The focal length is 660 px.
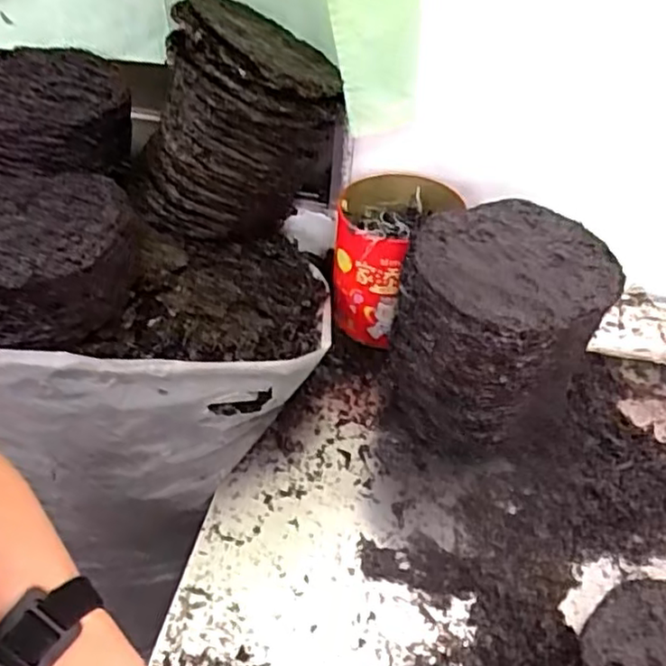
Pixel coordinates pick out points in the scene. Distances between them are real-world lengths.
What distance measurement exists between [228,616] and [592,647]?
349 millimetres

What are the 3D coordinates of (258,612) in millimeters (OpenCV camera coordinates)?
(-75, 280, 660)

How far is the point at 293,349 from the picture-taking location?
31.49 inches

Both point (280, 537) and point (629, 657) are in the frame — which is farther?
point (280, 537)

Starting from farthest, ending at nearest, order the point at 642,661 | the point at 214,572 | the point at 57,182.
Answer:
the point at 57,182 > the point at 214,572 > the point at 642,661

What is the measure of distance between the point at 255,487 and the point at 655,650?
434mm

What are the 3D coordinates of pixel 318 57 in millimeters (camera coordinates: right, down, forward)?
(-19, -359, 858)

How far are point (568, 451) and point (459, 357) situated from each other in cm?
25.5

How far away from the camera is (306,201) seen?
1003 mm

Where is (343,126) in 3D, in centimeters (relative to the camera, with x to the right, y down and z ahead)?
(1.4, -27.6, 88.0)

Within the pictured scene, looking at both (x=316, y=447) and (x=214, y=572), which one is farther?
(x=316, y=447)

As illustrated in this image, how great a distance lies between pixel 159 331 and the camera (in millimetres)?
745

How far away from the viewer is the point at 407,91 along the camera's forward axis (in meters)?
0.845

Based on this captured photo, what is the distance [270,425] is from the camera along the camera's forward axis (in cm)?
82.8

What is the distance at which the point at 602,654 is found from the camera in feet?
2.002

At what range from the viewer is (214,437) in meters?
0.733

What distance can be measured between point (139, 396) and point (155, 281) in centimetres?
15.9

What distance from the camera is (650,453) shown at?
82.3 cm

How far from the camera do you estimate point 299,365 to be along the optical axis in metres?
0.770

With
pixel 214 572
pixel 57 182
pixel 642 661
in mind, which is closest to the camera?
pixel 642 661

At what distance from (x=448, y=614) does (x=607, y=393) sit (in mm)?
387

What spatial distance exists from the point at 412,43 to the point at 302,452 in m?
0.507
